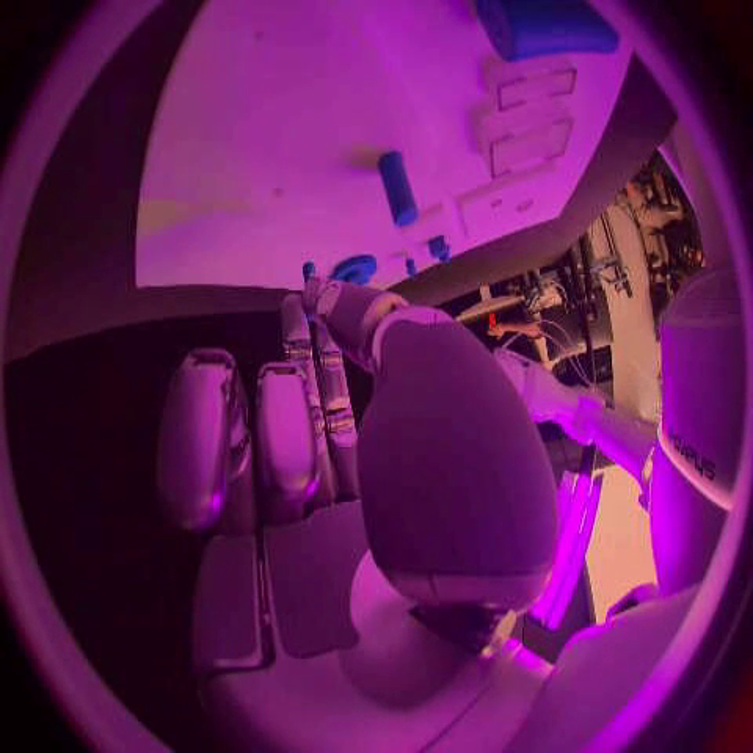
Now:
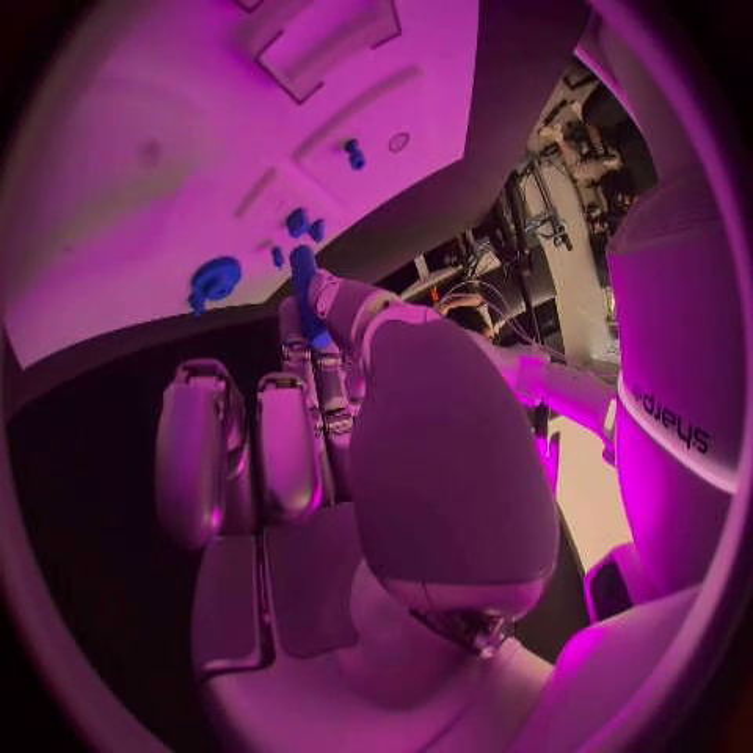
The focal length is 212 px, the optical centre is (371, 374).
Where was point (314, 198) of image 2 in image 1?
[452, 230]
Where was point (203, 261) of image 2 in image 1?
[351, 254]
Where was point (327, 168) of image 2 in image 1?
[473, 213]
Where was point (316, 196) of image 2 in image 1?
[454, 229]
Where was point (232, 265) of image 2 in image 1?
[372, 264]
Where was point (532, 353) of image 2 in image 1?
[591, 396]
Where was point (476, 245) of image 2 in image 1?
[540, 278]
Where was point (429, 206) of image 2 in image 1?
[520, 246]
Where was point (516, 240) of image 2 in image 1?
[584, 284]
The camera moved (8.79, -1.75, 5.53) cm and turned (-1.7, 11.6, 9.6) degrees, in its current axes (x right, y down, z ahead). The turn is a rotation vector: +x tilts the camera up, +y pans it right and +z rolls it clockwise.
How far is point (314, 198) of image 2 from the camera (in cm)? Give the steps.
Same point in image 1: (452, 230)
Lens distortion: too large to triangulate
Depth ≈ 18.6 cm
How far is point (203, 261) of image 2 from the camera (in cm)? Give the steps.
Same point in image 1: (351, 254)
Lens distortion: too large to triangulate
Depth ≈ 16.5 cm
